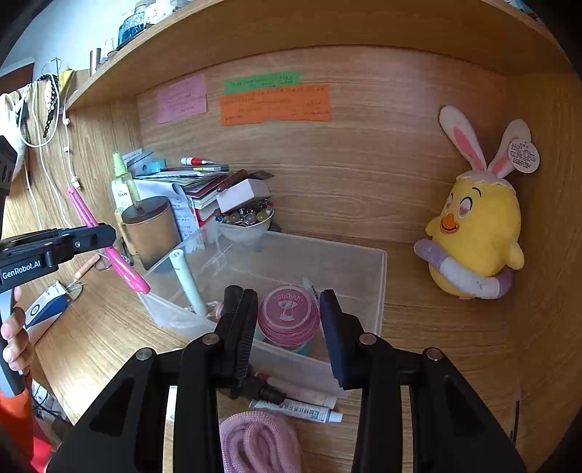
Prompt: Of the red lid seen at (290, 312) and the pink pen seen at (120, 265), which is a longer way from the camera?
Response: the pink pen

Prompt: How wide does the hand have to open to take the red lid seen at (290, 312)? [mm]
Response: approximately 32 mm

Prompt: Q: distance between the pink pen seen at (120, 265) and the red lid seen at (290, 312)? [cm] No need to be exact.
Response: approximately 16 cm

